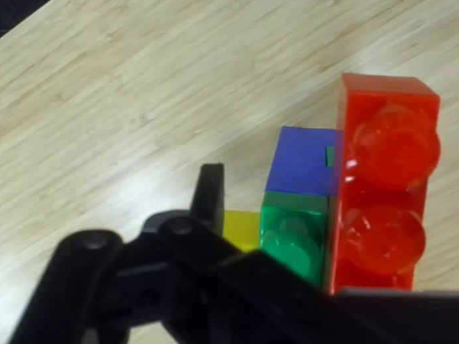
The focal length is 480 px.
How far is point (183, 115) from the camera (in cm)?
34.5
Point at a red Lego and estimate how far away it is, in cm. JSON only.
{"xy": [386, 159], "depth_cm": 16.0}
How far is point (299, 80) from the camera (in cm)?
33.0
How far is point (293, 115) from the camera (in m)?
0.338
